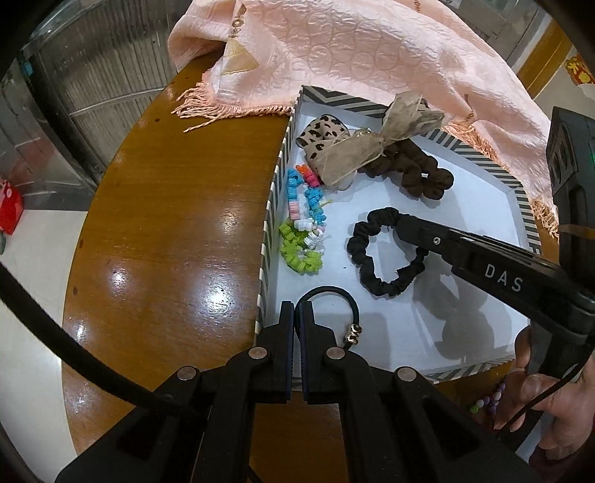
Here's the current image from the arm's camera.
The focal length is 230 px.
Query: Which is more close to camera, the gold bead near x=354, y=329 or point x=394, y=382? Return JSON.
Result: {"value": "point x=394, y=382"}
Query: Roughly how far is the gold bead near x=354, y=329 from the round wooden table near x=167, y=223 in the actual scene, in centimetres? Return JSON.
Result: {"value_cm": 15.0}
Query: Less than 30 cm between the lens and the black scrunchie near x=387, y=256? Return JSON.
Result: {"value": true}
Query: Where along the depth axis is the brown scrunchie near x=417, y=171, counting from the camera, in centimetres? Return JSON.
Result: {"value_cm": 16.2}
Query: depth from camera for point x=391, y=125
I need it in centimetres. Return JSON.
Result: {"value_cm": 14.5}
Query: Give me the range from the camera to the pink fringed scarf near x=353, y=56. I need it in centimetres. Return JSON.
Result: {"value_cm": 19.8}
